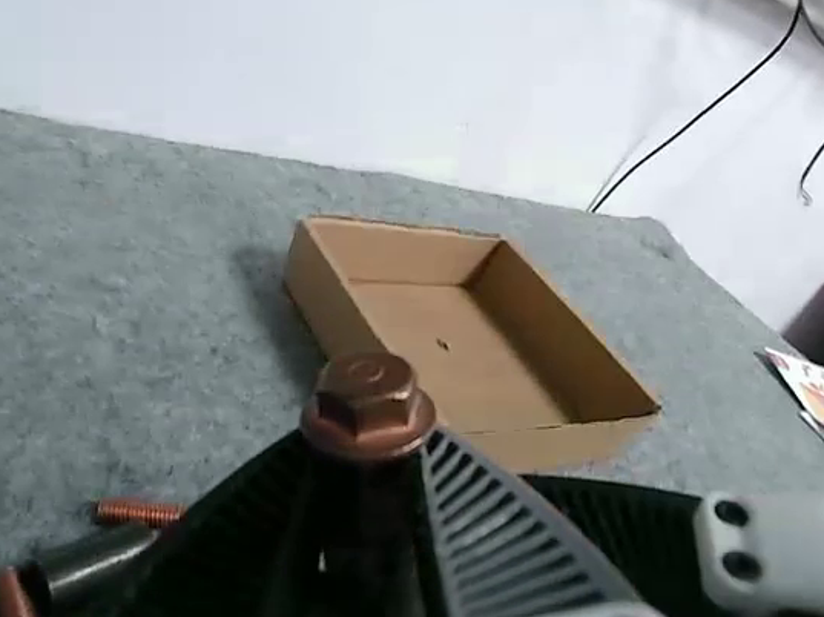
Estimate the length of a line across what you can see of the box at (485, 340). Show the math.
True span ~ 20.0 cm
Edges: (299, 222), (631, 433)
Span in pixels = sqrt((631 - 299)**2 + (433 - 222)**2) = 393 px
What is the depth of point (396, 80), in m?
0.514
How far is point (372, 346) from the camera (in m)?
0.307
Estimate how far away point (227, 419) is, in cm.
28.7
